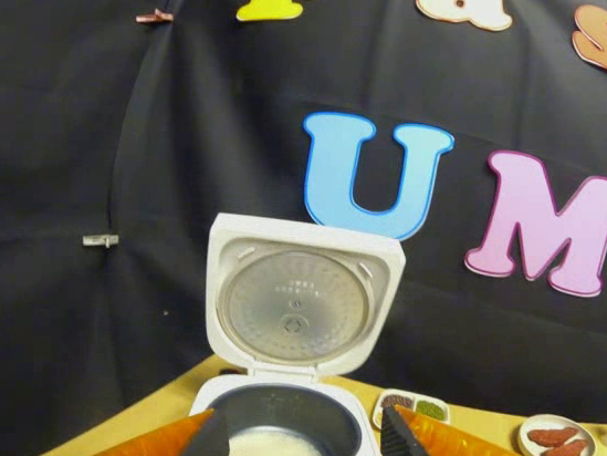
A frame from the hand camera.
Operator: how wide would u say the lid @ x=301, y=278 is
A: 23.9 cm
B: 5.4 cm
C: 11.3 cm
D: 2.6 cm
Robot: A
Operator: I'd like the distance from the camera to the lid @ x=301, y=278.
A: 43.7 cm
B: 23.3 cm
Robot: A
